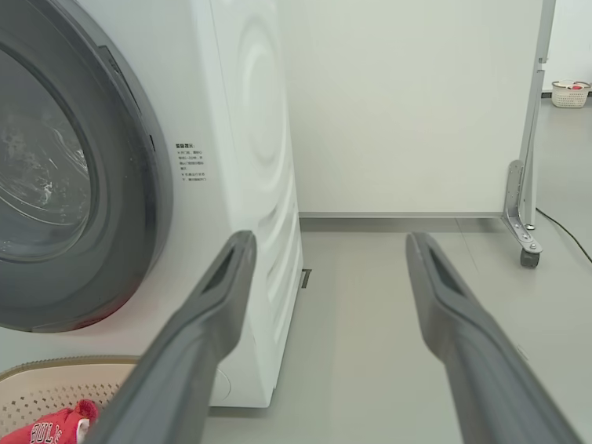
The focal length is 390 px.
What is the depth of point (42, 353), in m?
0.573
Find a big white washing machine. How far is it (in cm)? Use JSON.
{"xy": [52, 142], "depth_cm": 44.6}
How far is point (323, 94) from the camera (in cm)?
84.4
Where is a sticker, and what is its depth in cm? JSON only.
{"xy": [188, 154], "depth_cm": 40.6}
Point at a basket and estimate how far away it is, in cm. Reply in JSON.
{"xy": [42, 387], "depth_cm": 55.5}
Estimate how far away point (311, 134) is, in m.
0.914
